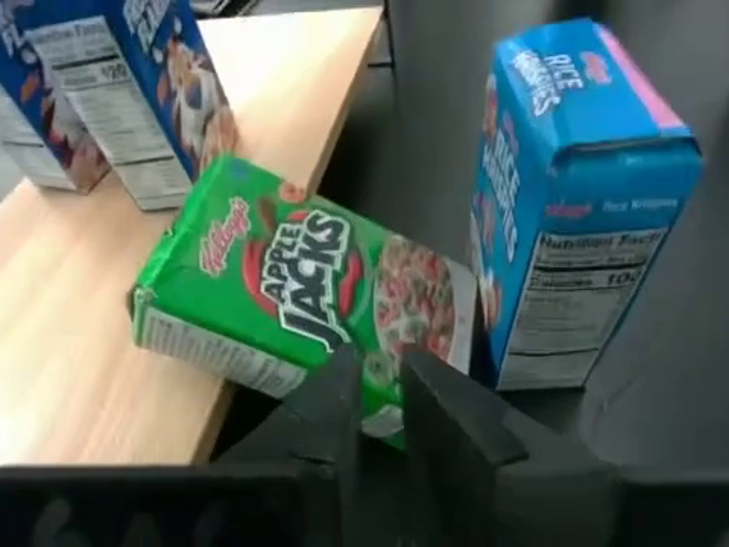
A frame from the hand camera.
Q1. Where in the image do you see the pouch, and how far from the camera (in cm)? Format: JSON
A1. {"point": null, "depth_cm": null}

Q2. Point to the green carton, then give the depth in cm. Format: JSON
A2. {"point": [302, 297], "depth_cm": 17}

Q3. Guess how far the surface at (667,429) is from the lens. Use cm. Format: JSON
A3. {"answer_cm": 20}

